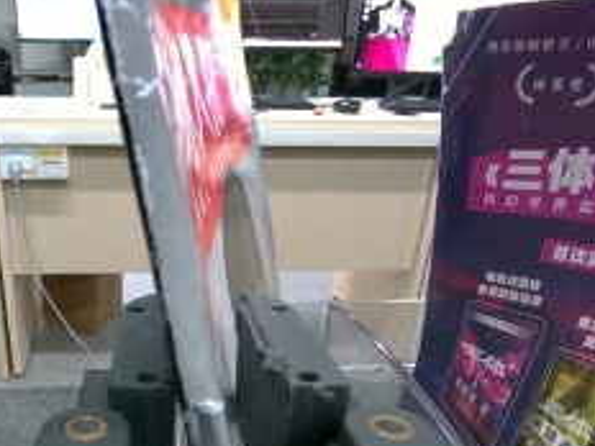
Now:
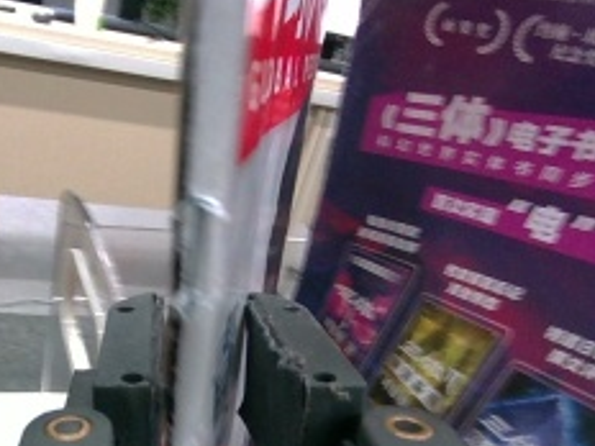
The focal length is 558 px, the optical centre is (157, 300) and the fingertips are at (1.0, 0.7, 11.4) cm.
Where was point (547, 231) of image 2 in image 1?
out of view
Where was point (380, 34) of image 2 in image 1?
[470, 99]
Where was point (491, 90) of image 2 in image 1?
out of view
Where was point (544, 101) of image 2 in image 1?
out of view
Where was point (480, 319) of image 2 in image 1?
out of view
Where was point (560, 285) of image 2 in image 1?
out of view
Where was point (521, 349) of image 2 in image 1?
out of view
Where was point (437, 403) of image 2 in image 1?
out of view
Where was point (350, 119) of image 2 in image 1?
[450, 181]
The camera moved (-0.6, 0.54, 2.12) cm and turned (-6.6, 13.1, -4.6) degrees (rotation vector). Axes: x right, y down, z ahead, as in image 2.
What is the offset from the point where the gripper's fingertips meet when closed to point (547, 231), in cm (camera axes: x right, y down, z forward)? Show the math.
Same point in image 1: out of view, so can't triangulate
Depth by eye ≈ 18.6 cm
Right of the camera = (x - centre x) × depth / focal length = (547 - 157) × 18.6 / 558 = 13.0 cm
Down from the camera = (y - centre y) × depth / focal length = (231 - 300) × 18.6 / 558 = -2.3 cm
From the fingertips = (right, down, depth) - fingertips = (13.0, -2.3, 18.6) - (1.0, 0.7, 11.4) = (12.0, -3.0, 7.2) cm
Between the fingers? no
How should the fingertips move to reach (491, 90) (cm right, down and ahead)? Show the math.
Same point in image 1: out of view, so can't triangulate
Depth by eye ≈ 19.7 cm
Right of the camera = (x - centre x) × depth / focal length = (491 - 157) × 19.7 / 558 = 11.8 cm
Down from the camera = (y - centre y) × depth / focal length = (90 - 300) × 19.7 / 558 = -7.4 cm
From the fingertips = (right, down, depth) - fingertips = (11.8, -7.4, 19.7) - (1.0, 0.7, 11.4) = (10.8, -8.1, 8.3) cm
Between the fingers? no
